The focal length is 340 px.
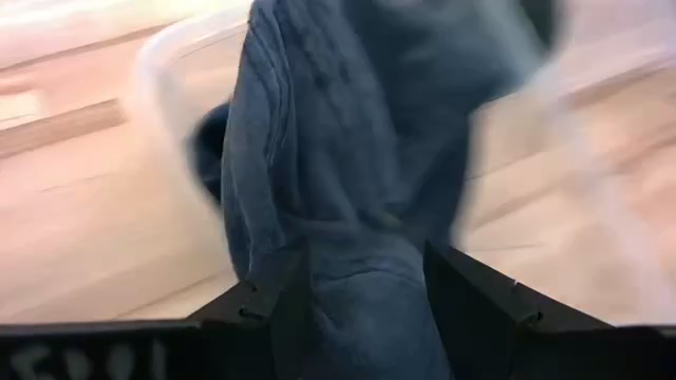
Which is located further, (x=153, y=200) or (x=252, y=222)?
(x=153, y=200)

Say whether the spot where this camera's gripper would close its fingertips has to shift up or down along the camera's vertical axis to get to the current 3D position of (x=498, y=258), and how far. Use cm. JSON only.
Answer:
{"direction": "down", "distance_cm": 4.3}

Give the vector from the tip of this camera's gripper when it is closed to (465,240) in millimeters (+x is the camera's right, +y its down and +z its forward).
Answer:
(107, 25, 213)

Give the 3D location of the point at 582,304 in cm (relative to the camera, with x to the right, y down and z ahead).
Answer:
(24.2, 11.2, 34.0)

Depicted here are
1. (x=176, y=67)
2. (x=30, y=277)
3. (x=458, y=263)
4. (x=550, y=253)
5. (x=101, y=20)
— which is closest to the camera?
(x=458, y=263)

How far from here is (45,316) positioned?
25.0 cm

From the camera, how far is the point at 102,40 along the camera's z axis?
280 mm

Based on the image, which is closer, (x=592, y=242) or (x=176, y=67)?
(x=176, y=67)

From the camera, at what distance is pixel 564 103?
1.198 ft

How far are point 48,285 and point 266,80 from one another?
0.893 feet

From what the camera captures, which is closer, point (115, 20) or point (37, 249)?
point (37, 249)

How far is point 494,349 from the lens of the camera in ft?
0.222

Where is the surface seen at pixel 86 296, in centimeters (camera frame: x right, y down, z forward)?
(-19.3, 7.8, 25.6)

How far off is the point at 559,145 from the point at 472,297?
0.354 meters

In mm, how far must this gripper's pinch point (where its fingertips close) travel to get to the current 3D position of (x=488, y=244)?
256

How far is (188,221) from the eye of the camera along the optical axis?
0.277 m

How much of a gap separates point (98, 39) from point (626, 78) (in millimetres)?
538

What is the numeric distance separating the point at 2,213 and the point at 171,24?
19.7 cm

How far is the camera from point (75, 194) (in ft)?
0.864

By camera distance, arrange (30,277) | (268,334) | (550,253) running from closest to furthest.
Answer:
(268,334), (30,277), (550,253)

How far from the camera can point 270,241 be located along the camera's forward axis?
0.306ft

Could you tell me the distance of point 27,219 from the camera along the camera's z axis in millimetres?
255

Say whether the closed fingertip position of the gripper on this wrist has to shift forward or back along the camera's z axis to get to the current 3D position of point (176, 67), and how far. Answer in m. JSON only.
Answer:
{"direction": "forward", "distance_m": 0.037}

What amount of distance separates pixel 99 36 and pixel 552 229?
0.451 metres

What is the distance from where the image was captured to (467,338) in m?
0.079

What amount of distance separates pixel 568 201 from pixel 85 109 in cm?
45.5

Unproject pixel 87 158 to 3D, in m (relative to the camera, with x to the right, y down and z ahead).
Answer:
(-0.201, -0.027, 0.268)
